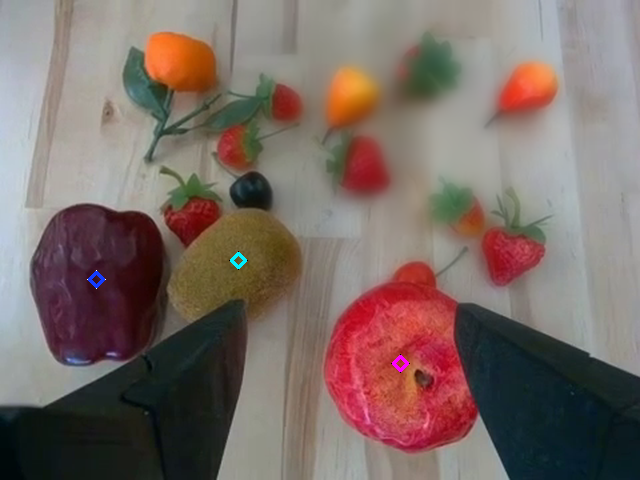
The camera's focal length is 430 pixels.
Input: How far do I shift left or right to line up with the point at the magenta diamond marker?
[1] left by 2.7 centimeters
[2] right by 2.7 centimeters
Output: 2
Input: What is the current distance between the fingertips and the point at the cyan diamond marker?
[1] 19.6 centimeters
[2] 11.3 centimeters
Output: 2
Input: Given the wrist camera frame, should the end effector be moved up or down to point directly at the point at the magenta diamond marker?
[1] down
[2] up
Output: 1
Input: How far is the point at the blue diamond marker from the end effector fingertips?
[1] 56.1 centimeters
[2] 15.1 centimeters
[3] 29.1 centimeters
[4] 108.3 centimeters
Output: 2
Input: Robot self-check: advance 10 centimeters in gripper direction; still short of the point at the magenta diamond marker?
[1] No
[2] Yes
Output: 1
